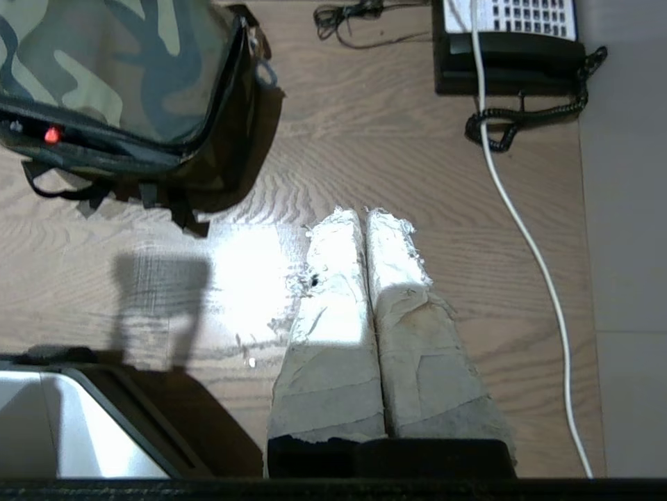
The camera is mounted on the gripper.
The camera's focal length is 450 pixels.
Quick one: the surface at column 269, row 91 or the surface at column 186, row 452, which is farther out from the camera?
Options: the surface at column 186, row 452 | the surface at column 269, row 91
-> the surface at column 269, row 91
The surface at column 606, row 389 or the surface at column 59, row 99, farther from camera?
Options: the surface at column 59, row 99 | the surface at column 606, row 389
-> the surface at column 606, row 389
From the camera's point of view, how much farther is the surface at column 561, row 319 than the surface at column 180, row 182?
Options: 3 inches | 12 inches | 6 inches
-> 3 inches
How much distance separates the camera from the surface at column 240, row 420?
Options: 12 inches | 24 inches
-> 24 inches
how far the surface at column 186, row 452 from the surface at column 606, row 389
Options: 22 inches | 218 inches | 47 inches | 101 inches
-> 22 inches
how far apart the surface at column 240, row 420 and the surface at column 269, row 91
Options: 19 inches | 11 inches
-> 19 inches
